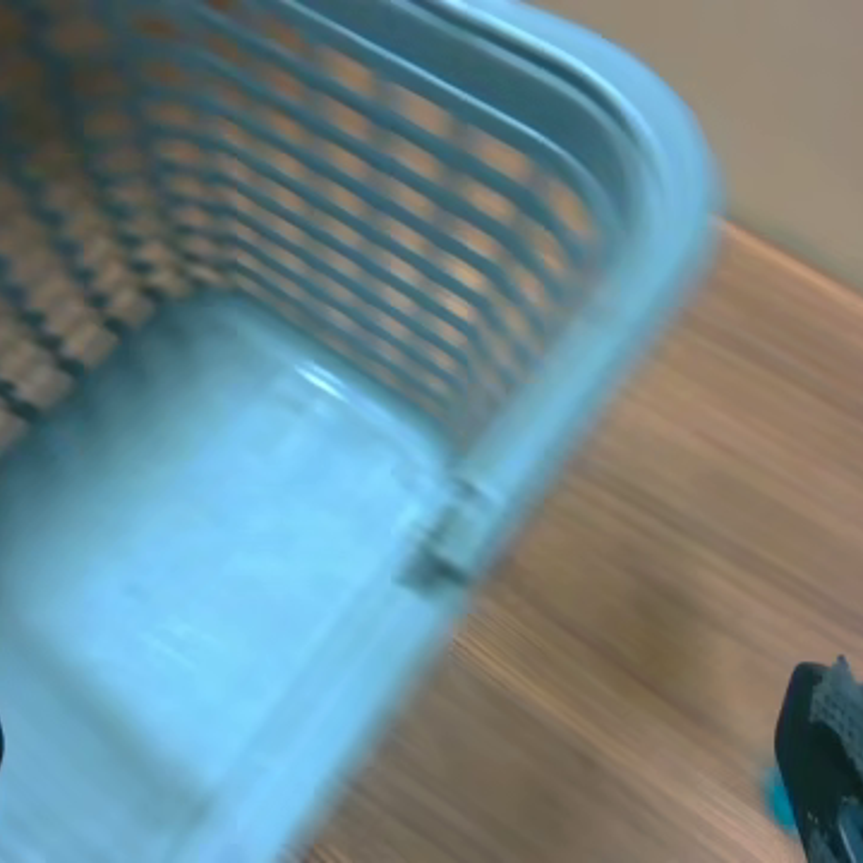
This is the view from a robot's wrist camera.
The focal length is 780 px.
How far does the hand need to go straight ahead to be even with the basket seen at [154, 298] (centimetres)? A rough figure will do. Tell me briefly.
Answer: Close to 40cm.
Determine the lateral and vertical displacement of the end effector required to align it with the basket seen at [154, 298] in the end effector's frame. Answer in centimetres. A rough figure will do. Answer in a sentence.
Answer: You'd move 15cm to the left and 7cm down.
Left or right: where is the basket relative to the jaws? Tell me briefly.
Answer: Should be left.
